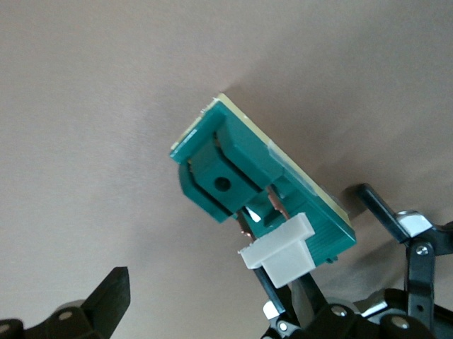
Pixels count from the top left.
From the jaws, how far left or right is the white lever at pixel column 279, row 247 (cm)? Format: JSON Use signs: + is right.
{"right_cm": 3.7}
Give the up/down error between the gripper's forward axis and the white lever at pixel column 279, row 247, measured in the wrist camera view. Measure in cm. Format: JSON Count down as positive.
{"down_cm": -2.1}
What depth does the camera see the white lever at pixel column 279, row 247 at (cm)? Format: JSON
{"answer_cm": 14.4}
